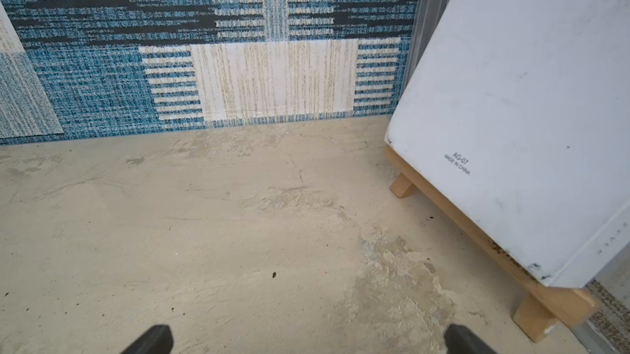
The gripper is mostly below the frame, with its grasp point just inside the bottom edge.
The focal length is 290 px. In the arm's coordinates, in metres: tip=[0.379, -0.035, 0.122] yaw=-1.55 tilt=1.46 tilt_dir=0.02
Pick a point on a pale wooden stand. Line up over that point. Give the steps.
Pale wooden stand: pixel (548, 306)
Going straight down, the gripper lands: below the picture
Gap right in the picture ≈ 0.148 m
Gap up in the picture ≈ 0.057 m
Picture right, in the arm's axes = (cos(yaw), sin(yaw)) = (cos(-1.55), sin(-1.55)) = (0.021, -1.000)
Picture up, in the arm's axes = (-sin(yaw), cos(yaw)) = (1.000, 0.021)
Move = gap right × picture right + gap up × picture up = 0.148 × (0.021, -1.000) + 0.057 × (1.000, 0.021) = (0.060, -0.147) m
Goal = tip + move = (0.379, -0.035) + (0.060, -0.147) = (0.439, -0.182) m
Distance to move = √(0.060² + (-0.147)²) = 0.159 m
Lined up before moving (within 0.02 m)? 0.159 ≥ 0.02, so no
